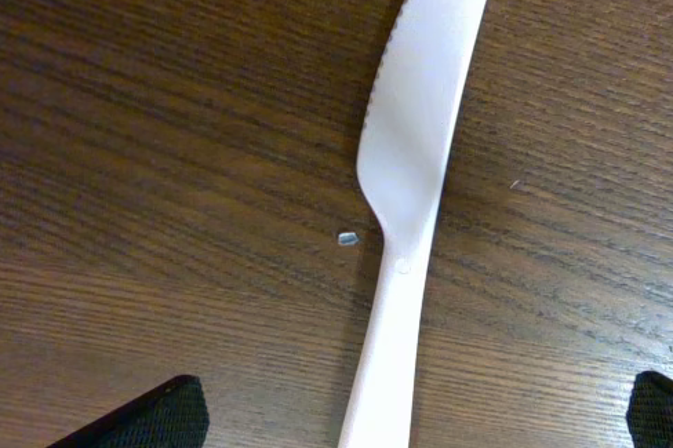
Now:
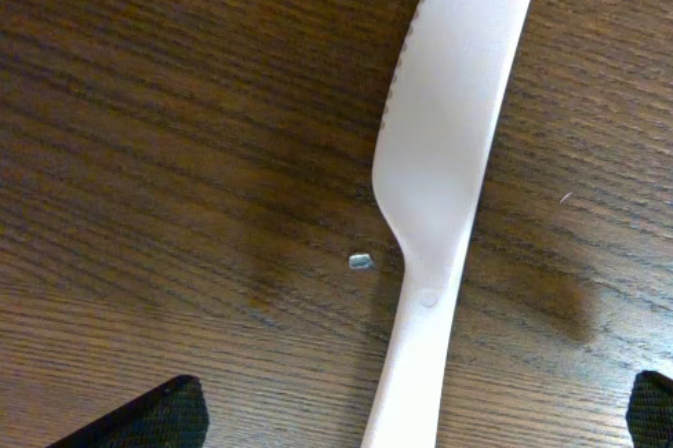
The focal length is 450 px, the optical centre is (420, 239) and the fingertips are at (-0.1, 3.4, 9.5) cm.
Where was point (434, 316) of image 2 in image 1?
[409, 285]
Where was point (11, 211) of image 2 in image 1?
[54, 198]
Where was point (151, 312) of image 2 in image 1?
[171, 285]
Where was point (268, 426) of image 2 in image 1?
[270, 386]
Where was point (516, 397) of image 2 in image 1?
[481, 356]
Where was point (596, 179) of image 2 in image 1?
[539, 169]
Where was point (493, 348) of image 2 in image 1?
[460, 312]
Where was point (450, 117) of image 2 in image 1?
[418, 121]
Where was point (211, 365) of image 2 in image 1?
[222, 332]
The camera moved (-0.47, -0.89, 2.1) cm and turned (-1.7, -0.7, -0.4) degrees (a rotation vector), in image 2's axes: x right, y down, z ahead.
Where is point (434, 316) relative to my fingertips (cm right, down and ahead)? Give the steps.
In image 1: (409, 285)
Lens distortion: small
With the camera's turn undone = (409, 285) rotated by (1.7, 0.7, 0.4) degrees = (414, 271)
Disparity in y = 271 - 316 = -45 px
Pixels from centre = 271 - 239 = 32 px
Depth = (focal length × move down - pixels from centre × move ahead) / disparity = (450 × (-0.89) - 32 × 2.1) / (-45) = (-400.5 - 67.2) / (-45) = -467.7 / (-45) = 10.4 cm
Right of the camera = (x - centre x) × depth / focal length = (434 - 420) × 10.4 / 450 = 0.3 cm
Down from the camera = (y - centre y) × depth / focal length = (316 - 239) × 10.4 / 450 = 1.8 cm
Offset = (right, down, depth) - fingertips = (0.3, 1.8, 10.4) - (-0.1, 3.4, 9.5) = (0.4, -1.6, 0.9) cm
Between the fingers? maybe
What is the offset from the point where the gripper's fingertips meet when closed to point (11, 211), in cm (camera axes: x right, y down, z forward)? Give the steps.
In image 1: (54, 198)
Lens distortion: small
With the camera's turn undone = (54, 198) rotated by (1.7, 0.7, 0.4) degrees = (62, 182)
Disparity in x = 62 - 11 = 51 px
Pixels from centre = 62 - 420 = -358 px
Depth = (focal length × move right - pixels from centre × move ahead) / disparity = (450 × (-0.47) - (-358) × 2.1) / 51 = (-211.5 - (-751.8)) / 51 = 540.3 / 51 = 10.6 cm
Right of the camera ≈ -9.8 cm
Down from the camera ≈ -0.7 cm
Offset = (right, down, depth) - fingertips = (-9.8, -0.7, 10.6) - (-0.1, 3.4, 9.5) = (-9.7, -4.1, 1.1) cm
Between the fingers? no
